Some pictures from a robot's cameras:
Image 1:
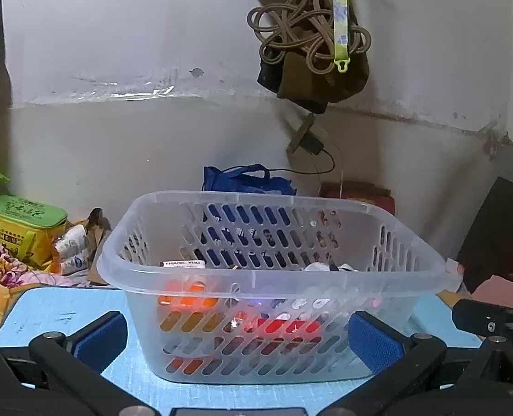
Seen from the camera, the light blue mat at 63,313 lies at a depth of 32.9 cm.
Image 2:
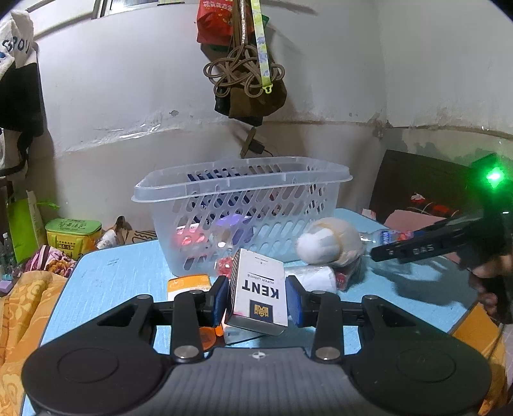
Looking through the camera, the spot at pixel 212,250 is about 28.5 cm away.
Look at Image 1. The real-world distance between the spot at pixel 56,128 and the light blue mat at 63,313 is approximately 78.2 cm.
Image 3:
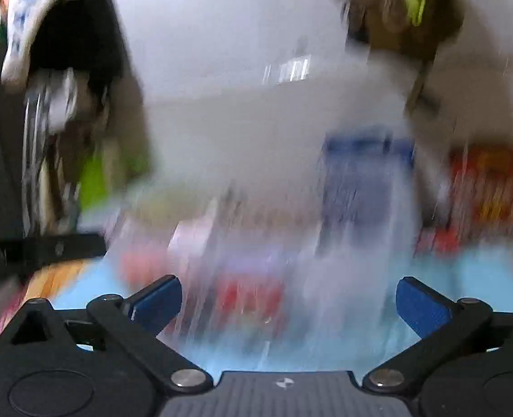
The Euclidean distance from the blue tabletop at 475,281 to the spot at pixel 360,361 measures 16.3 cm.
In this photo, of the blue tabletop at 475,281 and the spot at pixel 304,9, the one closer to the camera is the blue tabletop at 475,281.
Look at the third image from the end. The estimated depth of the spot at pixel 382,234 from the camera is 36.4 cm.
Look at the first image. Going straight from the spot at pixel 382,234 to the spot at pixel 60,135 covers 94.9 cm.
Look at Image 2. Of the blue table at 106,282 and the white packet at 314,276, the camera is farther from the blue table.
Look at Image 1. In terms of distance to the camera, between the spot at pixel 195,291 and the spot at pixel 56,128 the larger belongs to the spot at pixel 56,128.
